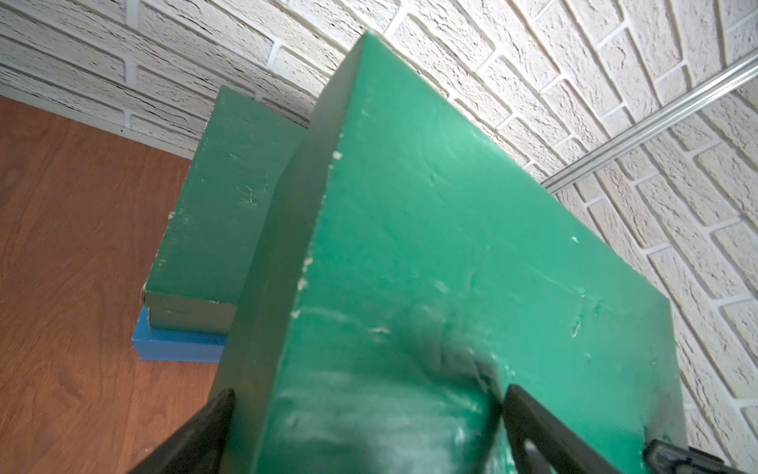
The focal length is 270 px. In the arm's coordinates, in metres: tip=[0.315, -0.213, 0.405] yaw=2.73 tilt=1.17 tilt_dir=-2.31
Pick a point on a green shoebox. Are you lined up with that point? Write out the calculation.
Green shoebox: pixel (430, 230)
Spot straight below the gripper: (374, 392)
Gap right in the picture: about -0.003 m
Gap up in the picture: about 0.044 m
Picture right, in the arm's axes = (cos(yaw), sin(yaw)) = (cos(2.73), sin(2.73)) = (-0.916, 0.400)
Picture up, in the arm's axes = (-sin(yaw), cos(yaw)) = (-0.400, -0.916)
Move = gap right * picture right + gap up * picture up = -0.003 * (-0.916, 0.400) + 0.044 * (-0.400, -0.916) = (-0.015, -0.042) m
New position = tip + move = (0.315, -0.213) + (-0.015, -0.042) = (0.300, -0.255) m
Distance to move = sqrt((-0.015)^2 + (-0.042)^2) = 0.045 m
Lined up (within 0.02 m)? 0.045 >= 0.02, so no
